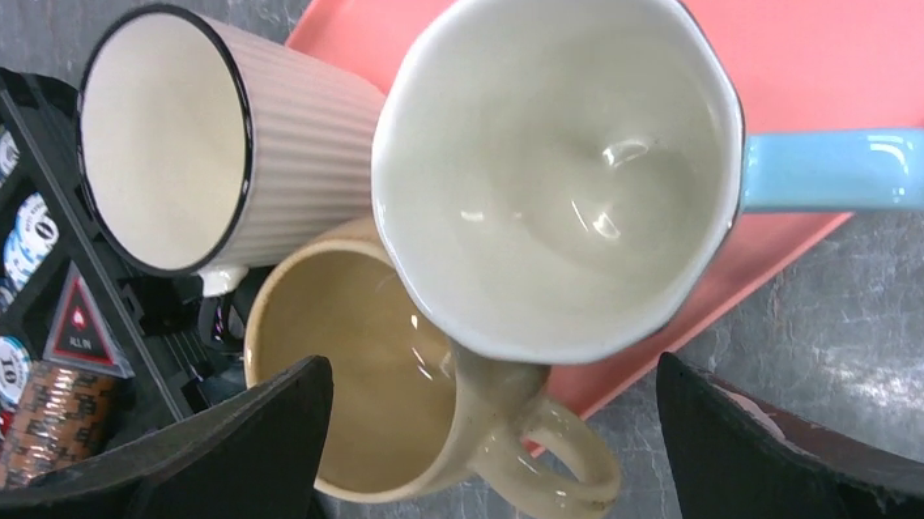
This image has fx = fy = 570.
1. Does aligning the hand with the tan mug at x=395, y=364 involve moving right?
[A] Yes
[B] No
B
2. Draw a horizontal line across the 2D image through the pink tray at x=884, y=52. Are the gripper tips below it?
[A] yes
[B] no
A
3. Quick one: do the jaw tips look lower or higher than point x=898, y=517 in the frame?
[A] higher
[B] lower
A
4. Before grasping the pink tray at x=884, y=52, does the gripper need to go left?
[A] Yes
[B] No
B
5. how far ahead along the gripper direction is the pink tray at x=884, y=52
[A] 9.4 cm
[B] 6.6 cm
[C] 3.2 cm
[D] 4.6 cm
A
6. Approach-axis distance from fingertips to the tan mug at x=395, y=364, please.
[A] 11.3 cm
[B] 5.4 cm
B
